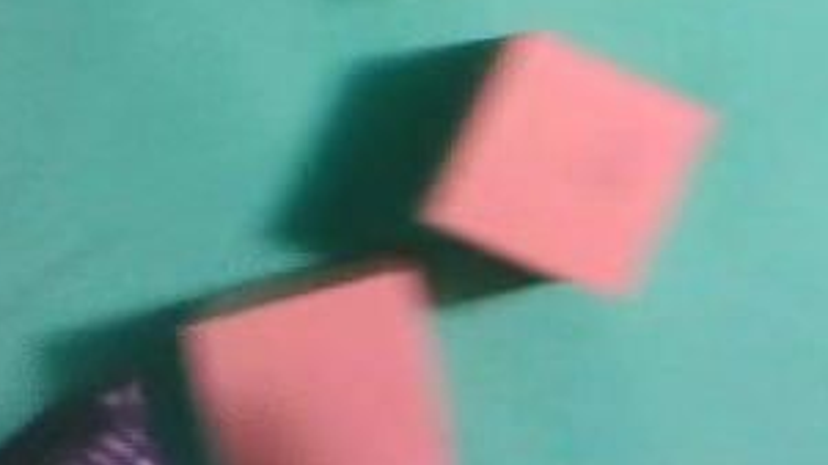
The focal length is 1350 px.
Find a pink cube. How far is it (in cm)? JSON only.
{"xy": [568, 166], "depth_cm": 19.7}
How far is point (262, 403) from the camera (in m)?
0.19
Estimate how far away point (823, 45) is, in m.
0.23
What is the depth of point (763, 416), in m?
0.24
